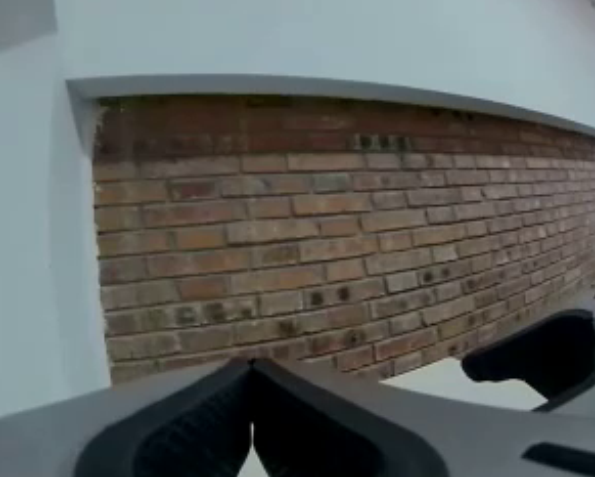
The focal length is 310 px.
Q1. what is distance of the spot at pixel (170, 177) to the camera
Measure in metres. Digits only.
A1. 0.658

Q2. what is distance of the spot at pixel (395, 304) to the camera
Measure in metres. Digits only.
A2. 0.855

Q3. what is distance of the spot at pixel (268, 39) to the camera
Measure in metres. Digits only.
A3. 0.603

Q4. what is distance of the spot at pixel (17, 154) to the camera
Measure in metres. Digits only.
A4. 0.370

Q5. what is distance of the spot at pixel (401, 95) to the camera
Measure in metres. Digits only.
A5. 0.797

